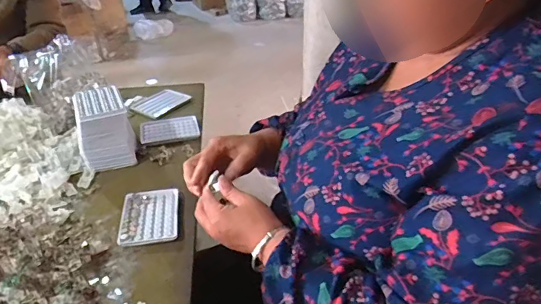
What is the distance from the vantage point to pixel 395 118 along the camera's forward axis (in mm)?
544

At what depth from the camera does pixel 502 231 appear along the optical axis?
41.4cm

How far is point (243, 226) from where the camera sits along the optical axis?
58.8cm

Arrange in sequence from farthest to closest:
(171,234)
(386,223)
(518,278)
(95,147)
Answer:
(95,147) → (171,234) → (386,223) → (518,278)

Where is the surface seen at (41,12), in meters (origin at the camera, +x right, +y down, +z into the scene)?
(-0.692, -0.417, 1.290)

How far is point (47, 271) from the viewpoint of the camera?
59.4 centimetres

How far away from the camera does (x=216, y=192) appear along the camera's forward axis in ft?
2.12

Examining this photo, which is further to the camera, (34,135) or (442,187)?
(34,135)

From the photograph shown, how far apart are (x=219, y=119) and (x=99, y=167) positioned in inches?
67.30

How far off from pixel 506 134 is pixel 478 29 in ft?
0.53

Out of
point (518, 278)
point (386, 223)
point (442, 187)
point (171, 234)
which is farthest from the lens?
point (171, 234)

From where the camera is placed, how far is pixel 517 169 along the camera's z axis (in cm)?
41.7

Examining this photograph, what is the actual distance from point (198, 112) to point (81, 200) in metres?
0.42

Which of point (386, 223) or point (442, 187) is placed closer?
point (442, 187)

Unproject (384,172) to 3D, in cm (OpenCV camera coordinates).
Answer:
(12.3, 2.3, 49.5)

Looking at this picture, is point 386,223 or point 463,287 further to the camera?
point 386,223

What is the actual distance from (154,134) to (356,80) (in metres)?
0.51

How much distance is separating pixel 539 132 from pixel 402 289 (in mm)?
191

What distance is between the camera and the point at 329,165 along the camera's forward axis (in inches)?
21.68

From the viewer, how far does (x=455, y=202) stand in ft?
1.41

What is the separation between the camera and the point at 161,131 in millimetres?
989

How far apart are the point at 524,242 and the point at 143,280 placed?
0.48m

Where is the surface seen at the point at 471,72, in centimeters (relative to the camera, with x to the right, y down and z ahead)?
(22.0, -8.7, 50.8)
